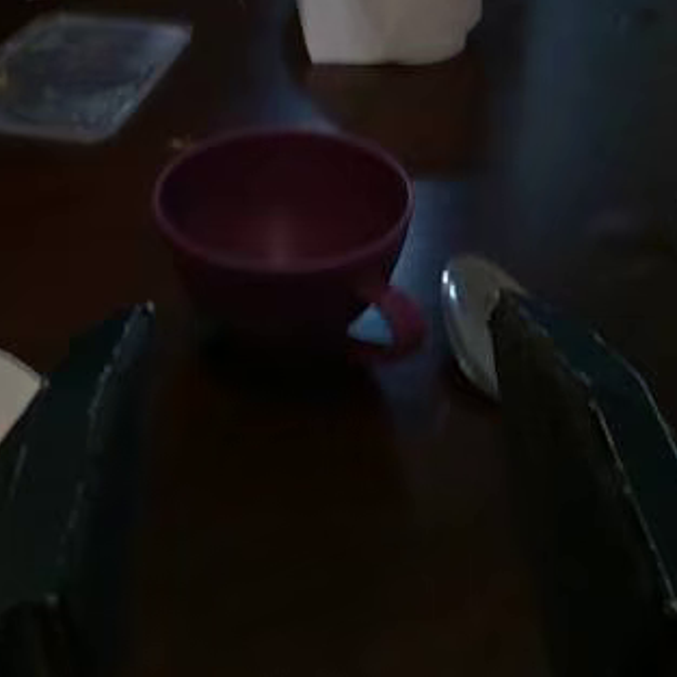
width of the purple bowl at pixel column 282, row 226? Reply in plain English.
To grasp the purple bowl at pixel column 282, row 226, the gripper must open about 7.8 cm.
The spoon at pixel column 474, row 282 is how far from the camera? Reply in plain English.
Measured from the camera, the spoon at pixel column 474, row 282 is 33.6 cm away.
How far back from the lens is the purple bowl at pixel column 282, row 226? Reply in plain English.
The purple bowl at pixel column 282, row 226 lies at roughly 35.8 cm from the camera.
